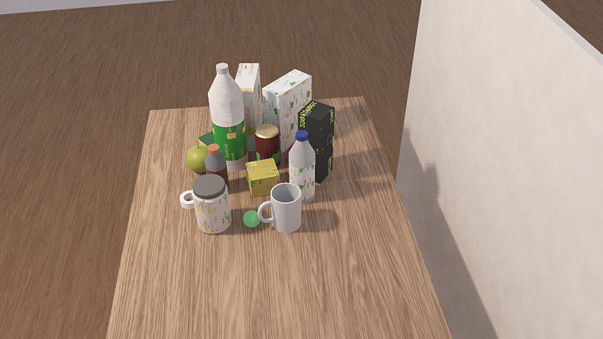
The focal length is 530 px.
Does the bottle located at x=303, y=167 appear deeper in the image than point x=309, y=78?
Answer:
No.
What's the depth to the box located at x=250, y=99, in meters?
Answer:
1.44 m.
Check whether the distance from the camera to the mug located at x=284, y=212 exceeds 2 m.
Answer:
No.
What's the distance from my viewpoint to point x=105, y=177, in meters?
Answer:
2.62 m.
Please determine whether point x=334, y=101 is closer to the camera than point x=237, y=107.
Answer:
No.
